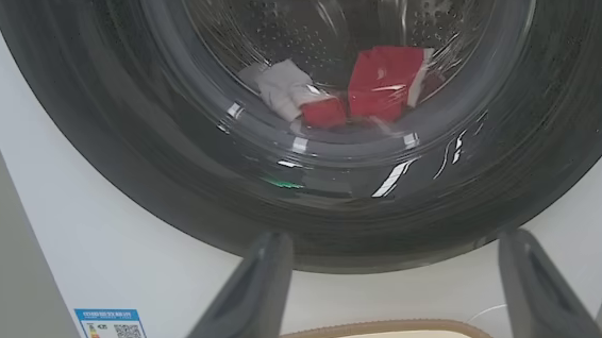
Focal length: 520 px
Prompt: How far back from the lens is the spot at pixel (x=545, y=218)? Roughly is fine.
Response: Around 19 in.

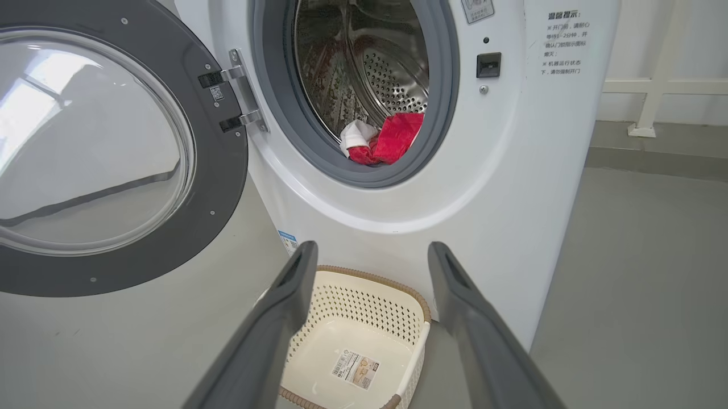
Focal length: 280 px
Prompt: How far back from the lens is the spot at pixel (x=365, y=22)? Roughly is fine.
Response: Around 25 in.

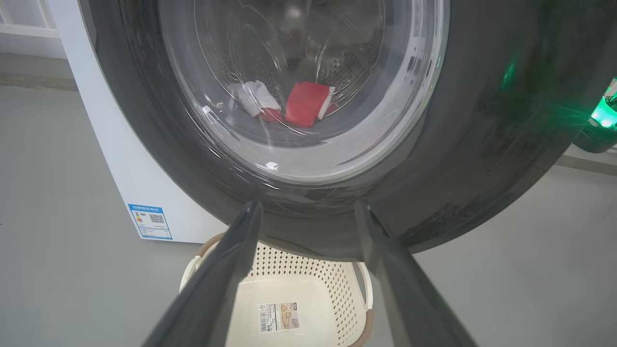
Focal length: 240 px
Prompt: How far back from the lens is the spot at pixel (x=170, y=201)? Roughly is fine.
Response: Around 18 in.

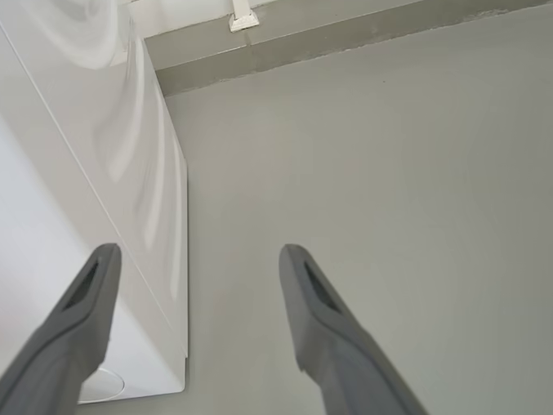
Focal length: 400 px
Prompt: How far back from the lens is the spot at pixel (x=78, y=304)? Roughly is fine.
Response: Around 3 in.

